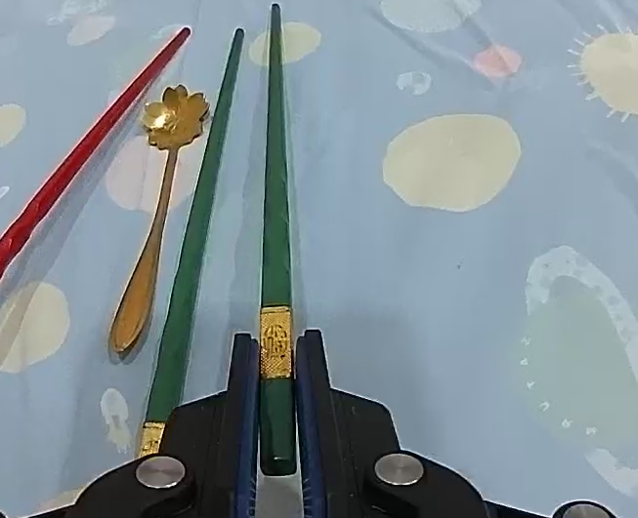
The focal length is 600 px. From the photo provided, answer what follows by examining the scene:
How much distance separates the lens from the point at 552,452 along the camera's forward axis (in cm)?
12.9

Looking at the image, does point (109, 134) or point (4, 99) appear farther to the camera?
point (4, 99)

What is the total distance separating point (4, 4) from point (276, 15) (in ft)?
0.80

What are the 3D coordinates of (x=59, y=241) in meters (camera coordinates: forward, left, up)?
(0.204, 0.093, 0.005)

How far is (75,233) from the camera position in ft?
0.68

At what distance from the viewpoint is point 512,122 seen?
19.8cm

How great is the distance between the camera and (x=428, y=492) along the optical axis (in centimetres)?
7.2

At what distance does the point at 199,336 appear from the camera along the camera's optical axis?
0.549 feet

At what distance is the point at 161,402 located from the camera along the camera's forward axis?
5.93 inches

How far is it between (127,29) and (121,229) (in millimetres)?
155

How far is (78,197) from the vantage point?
0.714 ft

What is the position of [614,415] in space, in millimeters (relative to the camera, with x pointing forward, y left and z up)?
(131, -71, -39)

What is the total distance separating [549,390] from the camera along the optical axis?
0.456 feet

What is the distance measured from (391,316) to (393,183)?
5.0 cm

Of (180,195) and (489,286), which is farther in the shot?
(180,195)

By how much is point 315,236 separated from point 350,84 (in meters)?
0.08

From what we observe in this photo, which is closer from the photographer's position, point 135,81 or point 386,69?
point 386,69

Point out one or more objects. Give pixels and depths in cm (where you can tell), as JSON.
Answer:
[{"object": "gold spoon", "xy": [161, 213], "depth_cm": 20.4}, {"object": "red chopstick", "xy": [68, 174], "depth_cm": 21.7}, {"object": "green chopstick", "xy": [274, 183]}]
